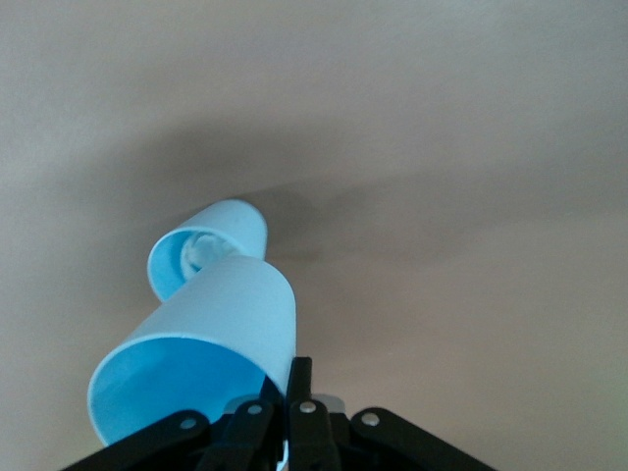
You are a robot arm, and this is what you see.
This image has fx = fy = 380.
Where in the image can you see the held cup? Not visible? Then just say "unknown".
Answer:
(200, 357)
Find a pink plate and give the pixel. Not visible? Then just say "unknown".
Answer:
unknown
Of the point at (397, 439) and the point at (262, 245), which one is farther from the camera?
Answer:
point at (262, 245)
